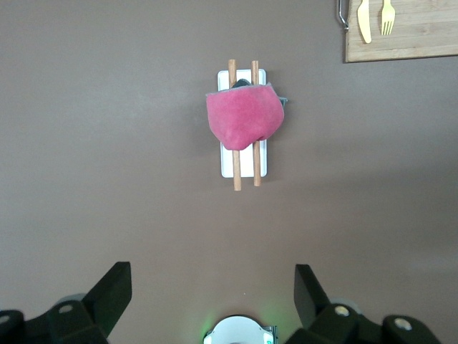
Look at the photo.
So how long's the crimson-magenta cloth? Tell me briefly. The true length of the crimson-magenta cloth, not its pixel size, is 15.0 cm.
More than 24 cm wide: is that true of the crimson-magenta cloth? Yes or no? No.
